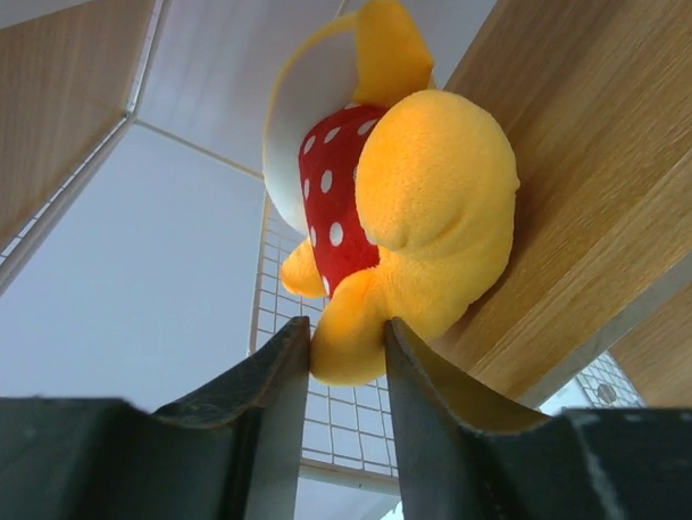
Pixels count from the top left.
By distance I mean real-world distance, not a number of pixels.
Distance (the spot at (643,382), the spot at (548,324)): 265mm
farther object (the spot at (394,155) | the spot at (643,382)): The spot at (643,382)
estimated depth of the spot at (380,46): 167mm
